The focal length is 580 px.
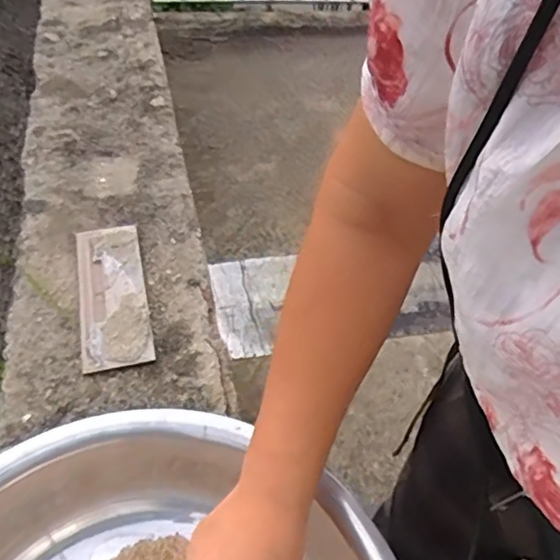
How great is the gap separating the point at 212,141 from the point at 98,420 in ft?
5.565

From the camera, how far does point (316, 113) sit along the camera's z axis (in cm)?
227.1

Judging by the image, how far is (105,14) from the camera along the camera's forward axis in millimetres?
1299

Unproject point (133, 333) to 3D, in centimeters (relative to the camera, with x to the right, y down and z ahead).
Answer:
(-16.7, 6.1, 65.9)

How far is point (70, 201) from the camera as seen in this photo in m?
0.837

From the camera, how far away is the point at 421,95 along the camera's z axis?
27.7cm

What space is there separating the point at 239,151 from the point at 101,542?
168.4 cm

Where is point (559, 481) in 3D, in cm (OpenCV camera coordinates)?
(12.0, 8.7, 24.8)

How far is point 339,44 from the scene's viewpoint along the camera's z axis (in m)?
2.687

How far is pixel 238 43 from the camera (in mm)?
2709

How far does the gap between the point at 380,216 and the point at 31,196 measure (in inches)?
25.86

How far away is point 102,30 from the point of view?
4.058 ft

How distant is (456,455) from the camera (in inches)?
21.00

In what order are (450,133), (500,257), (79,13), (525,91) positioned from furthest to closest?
(79,13), (450,133), (500,257), (525,91)

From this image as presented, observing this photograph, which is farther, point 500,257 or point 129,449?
point 129,449

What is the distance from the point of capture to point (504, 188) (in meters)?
0.206

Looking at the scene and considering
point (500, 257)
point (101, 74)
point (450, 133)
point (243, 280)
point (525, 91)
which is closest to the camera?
point (525, 91)

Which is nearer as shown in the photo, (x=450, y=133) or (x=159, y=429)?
(x=450, y=133)

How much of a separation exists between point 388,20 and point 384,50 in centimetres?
1.4

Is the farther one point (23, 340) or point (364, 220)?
point (23, 340)

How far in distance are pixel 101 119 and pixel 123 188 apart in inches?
7.86

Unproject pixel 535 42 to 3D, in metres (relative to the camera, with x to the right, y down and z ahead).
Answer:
(0.083, -0.077, 0.187)

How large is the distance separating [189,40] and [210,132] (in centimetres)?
81.4
